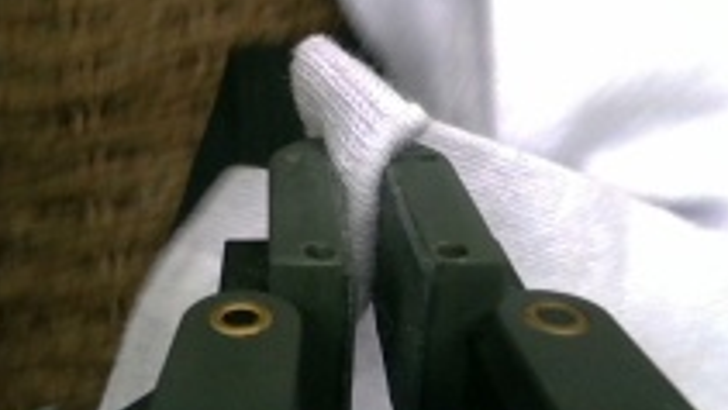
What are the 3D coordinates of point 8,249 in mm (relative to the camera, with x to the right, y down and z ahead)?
(-77, 10, 155)

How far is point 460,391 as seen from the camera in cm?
8.1

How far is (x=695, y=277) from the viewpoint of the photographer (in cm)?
11.8

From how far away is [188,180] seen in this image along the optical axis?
162 mm

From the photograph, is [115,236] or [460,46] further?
[115,236]

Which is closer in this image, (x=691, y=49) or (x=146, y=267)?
(x=691, y=49)

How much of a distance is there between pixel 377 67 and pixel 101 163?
64mm

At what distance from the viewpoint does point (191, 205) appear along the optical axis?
15.8 centimetres

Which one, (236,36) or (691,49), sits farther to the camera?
(236,36)

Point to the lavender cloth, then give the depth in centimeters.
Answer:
(608, 56), 13.2 centimeters

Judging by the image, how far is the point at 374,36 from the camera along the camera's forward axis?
0.497ft

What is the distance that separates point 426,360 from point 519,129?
57 mm

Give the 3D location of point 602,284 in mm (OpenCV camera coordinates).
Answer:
(32, 11, 108)

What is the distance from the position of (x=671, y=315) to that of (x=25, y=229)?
12.5 centimetres

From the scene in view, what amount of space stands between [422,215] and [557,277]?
0.094ft

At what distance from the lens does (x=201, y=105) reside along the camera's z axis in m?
0.166

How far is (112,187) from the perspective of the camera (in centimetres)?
16.0

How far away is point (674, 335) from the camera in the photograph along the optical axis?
0.112 meters
